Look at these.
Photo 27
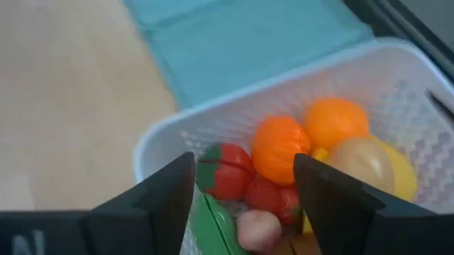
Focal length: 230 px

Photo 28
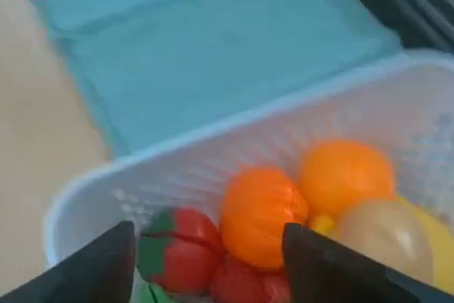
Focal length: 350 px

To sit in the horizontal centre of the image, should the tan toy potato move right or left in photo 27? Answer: left
